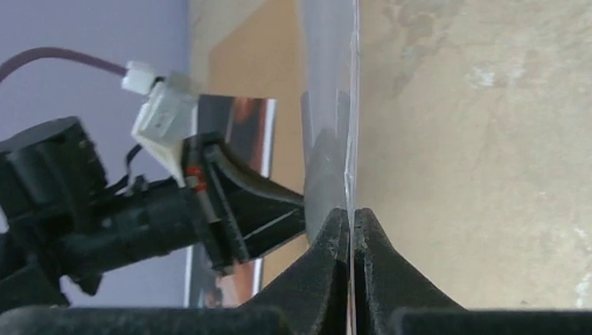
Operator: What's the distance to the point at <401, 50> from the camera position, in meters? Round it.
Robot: It's 0.36 m away.
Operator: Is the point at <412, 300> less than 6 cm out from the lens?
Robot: No.
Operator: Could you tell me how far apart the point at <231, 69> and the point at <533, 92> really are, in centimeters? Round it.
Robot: The distance is about 47 cm.
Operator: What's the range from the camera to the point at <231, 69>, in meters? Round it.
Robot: 0.67 m from the camera.
